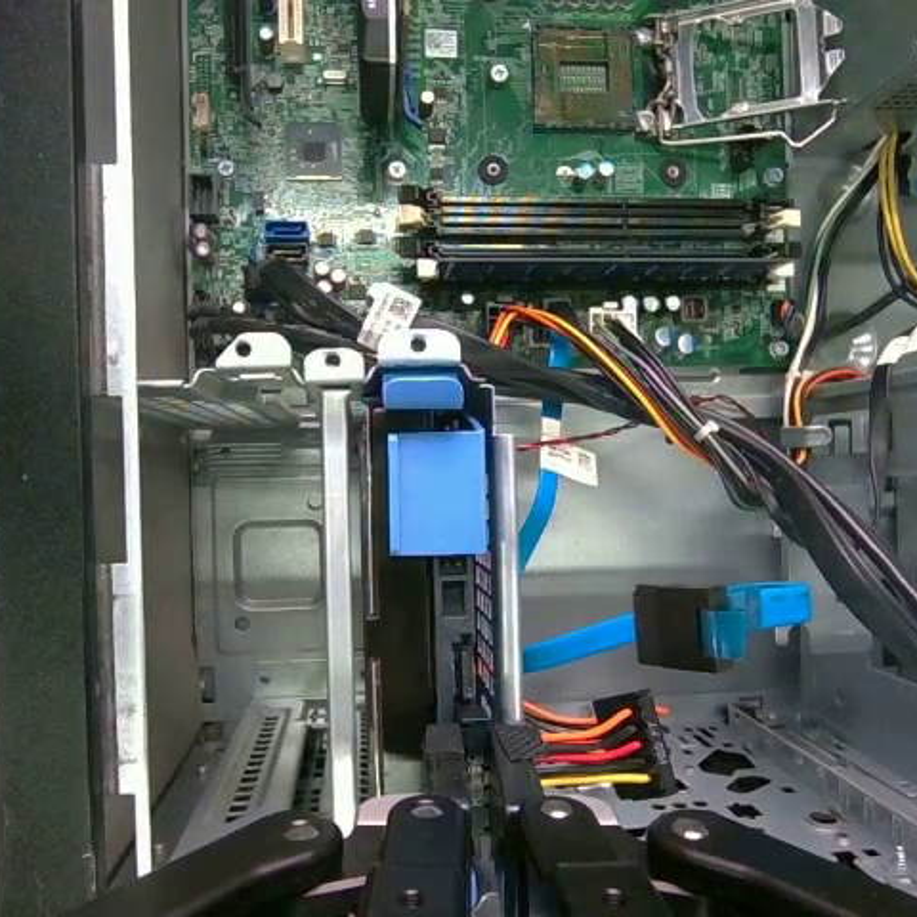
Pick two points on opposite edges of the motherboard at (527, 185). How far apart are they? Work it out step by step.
Physical size ≈ 24.3 cm
Edge pixels: (190, 185), (784, 185)
Size in pixels = 784 − 190 = 594 px
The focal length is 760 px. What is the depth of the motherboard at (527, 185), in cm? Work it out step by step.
Distance from the camera = focal length × physical size / size in pixels = 760 × 24.3 / 594 = 31.1 cm
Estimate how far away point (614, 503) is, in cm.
33.0
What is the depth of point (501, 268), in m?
0.284
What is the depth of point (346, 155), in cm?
30.1
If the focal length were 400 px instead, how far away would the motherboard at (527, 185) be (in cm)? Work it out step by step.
Distance from the camera = focal length × physical size / size in pixels = 400 × 24.3 / 594 = 16.4 cm
